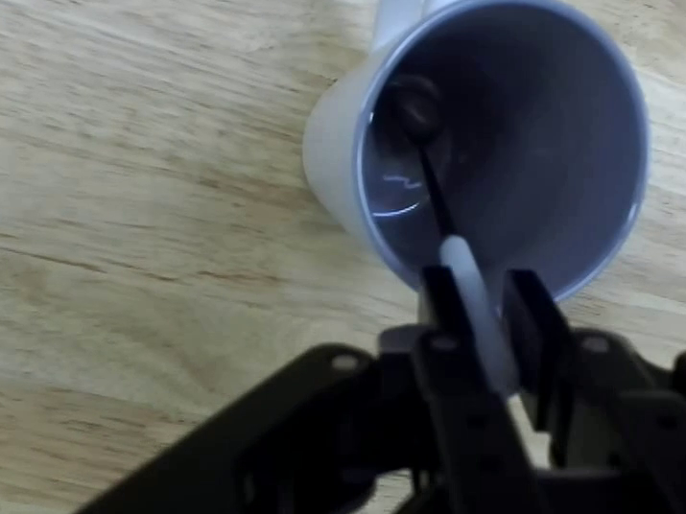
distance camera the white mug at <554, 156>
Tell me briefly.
I'd say 22.8 centimeters.
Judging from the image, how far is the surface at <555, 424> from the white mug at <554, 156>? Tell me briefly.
Estimated: 11.8 centimeters.
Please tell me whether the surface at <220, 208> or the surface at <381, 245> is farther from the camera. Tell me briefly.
My answer is the surface at <220, 208>.
